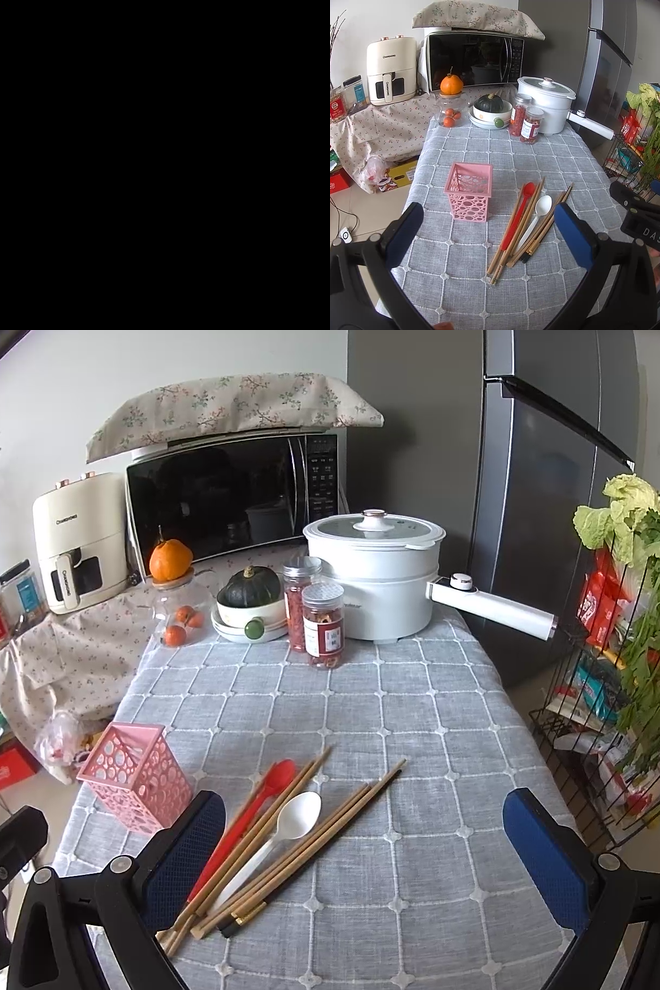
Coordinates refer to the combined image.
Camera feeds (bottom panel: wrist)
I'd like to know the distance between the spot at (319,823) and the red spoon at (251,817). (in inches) 2.7 in
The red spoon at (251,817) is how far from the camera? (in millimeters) 298 mm
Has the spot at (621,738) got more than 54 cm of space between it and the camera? no
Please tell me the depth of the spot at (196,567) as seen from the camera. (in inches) 25.6 in
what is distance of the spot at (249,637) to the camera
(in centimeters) 49.9 cm
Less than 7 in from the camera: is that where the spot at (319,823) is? no
